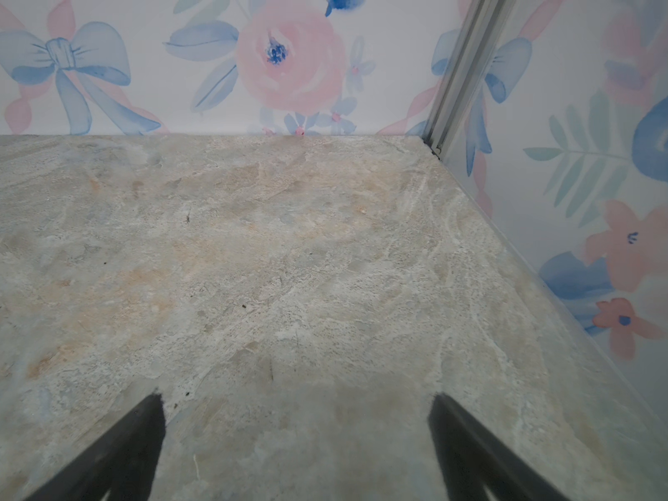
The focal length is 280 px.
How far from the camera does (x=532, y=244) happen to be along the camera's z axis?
356 mm

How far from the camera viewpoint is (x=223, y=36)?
0.327 meters

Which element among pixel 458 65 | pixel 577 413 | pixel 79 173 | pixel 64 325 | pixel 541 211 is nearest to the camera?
pixel 64 325

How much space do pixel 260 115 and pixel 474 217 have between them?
308mm

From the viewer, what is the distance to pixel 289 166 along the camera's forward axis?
344 millimetres

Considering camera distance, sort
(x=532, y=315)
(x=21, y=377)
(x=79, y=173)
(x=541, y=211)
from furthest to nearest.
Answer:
1. (x=541, y=211)
2. (x=79, y=173)
3. (x=532, y=315)
4. (x=21, y=377)

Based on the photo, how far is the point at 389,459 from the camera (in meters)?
0.166

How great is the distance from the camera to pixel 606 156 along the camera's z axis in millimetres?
282

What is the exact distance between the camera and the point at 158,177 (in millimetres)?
294

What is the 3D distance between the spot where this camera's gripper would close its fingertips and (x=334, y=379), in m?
0.101

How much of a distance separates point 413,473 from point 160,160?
367 mm

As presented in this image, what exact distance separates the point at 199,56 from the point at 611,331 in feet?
1.687

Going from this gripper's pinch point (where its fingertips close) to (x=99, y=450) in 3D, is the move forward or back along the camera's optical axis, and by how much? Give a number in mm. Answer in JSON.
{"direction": "back", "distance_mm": 31}

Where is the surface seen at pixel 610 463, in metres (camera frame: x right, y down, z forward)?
(0.161, 0.117, 0.188)

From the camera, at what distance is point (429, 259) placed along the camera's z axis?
0.907ft

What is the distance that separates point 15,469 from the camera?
0.128 meters

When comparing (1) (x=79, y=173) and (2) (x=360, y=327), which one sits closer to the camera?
(2) (x=360, y=327)

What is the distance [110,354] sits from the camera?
0.171 m

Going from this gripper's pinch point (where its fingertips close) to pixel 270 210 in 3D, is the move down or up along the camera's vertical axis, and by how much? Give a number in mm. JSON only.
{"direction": "up", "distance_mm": 89}

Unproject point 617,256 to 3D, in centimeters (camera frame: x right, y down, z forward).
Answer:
(24.7, 0.5, 28.1)

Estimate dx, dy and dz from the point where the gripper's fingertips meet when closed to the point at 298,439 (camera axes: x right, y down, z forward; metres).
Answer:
(-0.009, 0.053, 0.070)

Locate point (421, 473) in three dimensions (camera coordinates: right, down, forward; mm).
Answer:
(48, 117, 165)

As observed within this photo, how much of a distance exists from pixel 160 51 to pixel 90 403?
36.2 cm

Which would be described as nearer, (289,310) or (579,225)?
(289,310)

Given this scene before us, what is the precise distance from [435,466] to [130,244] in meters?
0.274

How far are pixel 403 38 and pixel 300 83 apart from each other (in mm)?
145

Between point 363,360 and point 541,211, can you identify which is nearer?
point 363,360
